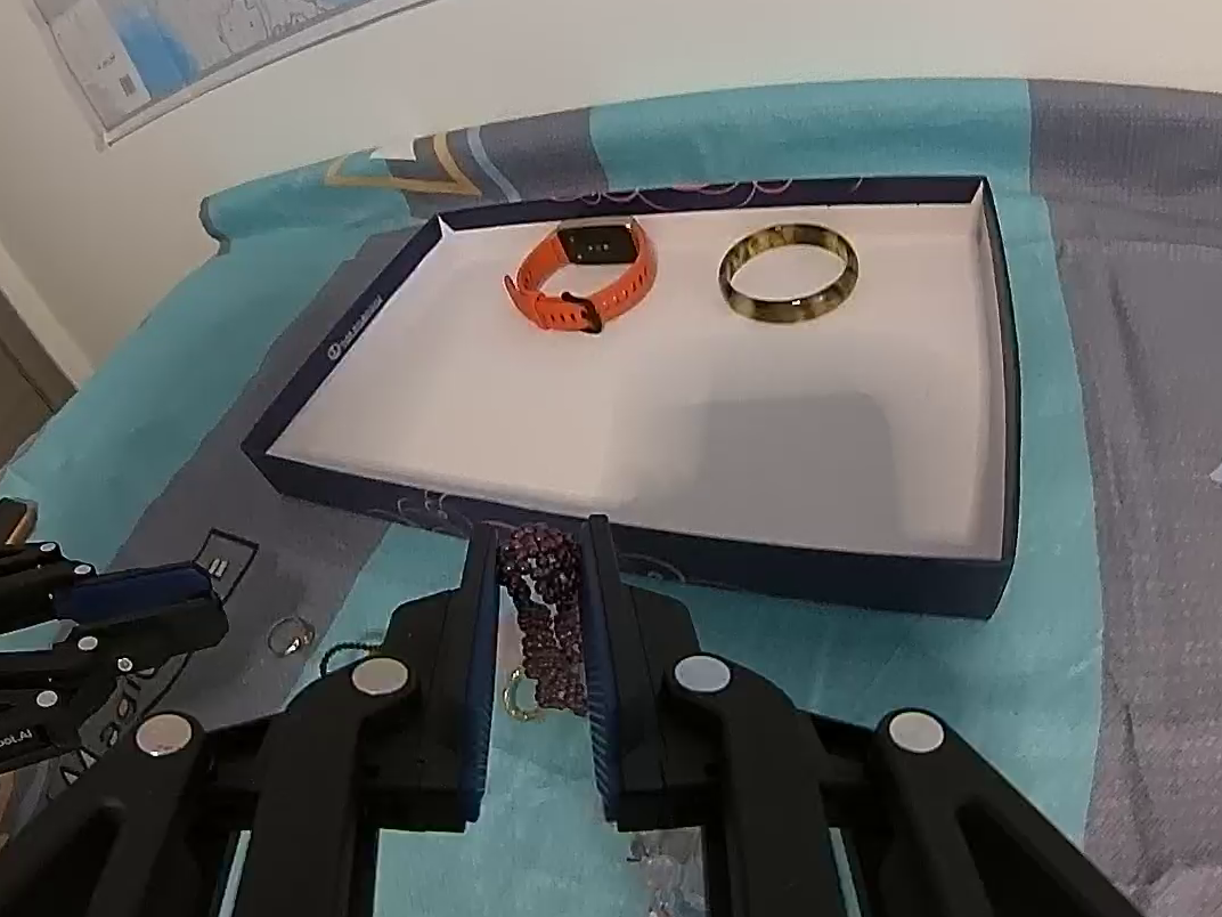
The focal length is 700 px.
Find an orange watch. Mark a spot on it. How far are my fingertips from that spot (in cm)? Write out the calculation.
Where the fingertips would meet: at (539, 563), depth ≈ 12.9 cm
Orange watch: at (600, 240), depth ≈ 33.7 cm
Ahead = object depth - fingertip depth = 33.7 - 12.9 = 20.8 cm
Right of the fingertips ≈ 3.2 cm
Down from the fingertips ≈ -10.0 cm
Total distance = √(ahead² + right² + down²) = √(20.8² + 3.2² + (-10.0)²) = 23.3 cm
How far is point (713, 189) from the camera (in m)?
0.313
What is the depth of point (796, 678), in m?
0.169
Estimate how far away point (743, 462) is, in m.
0.230
